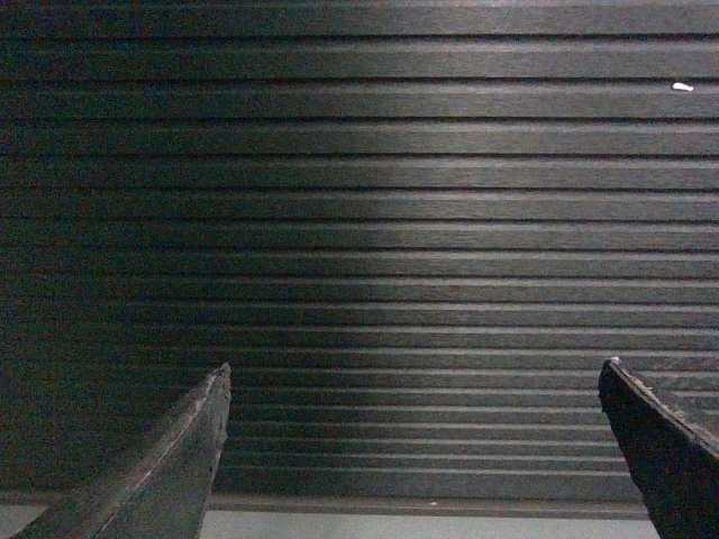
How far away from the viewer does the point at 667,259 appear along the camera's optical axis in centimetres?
32.1

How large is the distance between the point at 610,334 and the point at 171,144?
348 millimetres

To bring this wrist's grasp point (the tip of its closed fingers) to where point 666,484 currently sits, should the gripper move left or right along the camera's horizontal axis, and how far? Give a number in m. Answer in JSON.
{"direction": "right", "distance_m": 0.043}

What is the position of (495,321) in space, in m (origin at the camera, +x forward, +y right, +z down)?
(0.353, 0.100, 0.034)

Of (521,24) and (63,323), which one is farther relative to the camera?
(63,323)

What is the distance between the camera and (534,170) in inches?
11.32

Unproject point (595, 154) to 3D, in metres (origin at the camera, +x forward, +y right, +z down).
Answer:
(0.281, 0.142, -0.078)

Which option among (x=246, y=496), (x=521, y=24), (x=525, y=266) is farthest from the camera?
(x=246, y=496)

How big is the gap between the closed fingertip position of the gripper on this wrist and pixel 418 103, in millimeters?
210

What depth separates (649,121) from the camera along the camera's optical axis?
0.893 feet

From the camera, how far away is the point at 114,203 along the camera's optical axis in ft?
0.999

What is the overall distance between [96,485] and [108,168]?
27.7 centimetres

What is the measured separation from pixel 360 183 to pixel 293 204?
1.86 inches

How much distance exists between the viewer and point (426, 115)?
0.887 ft

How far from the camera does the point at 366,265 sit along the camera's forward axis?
1.075 feet

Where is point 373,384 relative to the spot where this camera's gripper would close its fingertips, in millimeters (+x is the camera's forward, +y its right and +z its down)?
(291, -5, 69)

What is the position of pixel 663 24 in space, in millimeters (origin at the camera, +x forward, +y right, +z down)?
(246, 161, -140)

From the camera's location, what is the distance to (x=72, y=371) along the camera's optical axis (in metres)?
0.386

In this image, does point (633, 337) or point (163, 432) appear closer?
point (163, 432)

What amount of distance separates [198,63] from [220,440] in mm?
238

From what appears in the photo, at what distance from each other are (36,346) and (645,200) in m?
0.480

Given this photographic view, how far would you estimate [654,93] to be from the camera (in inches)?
10.36

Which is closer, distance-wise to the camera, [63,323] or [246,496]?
[63,323]

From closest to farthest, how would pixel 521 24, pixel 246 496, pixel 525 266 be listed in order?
pixel 521 24, pixel 525 266, pixel 246 496

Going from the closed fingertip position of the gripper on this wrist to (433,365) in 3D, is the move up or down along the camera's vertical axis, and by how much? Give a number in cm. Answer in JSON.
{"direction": "down", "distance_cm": 5.0}

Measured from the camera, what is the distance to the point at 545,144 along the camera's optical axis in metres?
0.278

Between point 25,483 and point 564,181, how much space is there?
0.576 m
